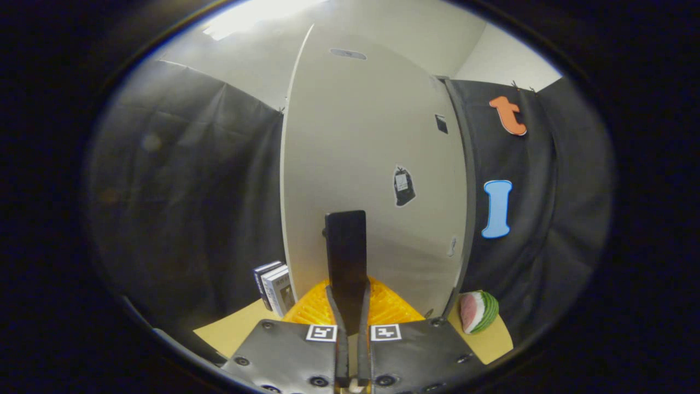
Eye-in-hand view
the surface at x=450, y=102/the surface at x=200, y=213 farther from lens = surface at x=200, y=213
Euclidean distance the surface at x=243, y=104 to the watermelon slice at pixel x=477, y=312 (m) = 1.633
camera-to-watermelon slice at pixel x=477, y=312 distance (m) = 0.443
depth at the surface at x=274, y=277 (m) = 0.594
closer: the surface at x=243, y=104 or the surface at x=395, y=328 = surface at x=395, y=328
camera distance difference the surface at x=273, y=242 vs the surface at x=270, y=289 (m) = 0.431
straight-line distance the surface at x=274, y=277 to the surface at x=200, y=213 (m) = 0.484
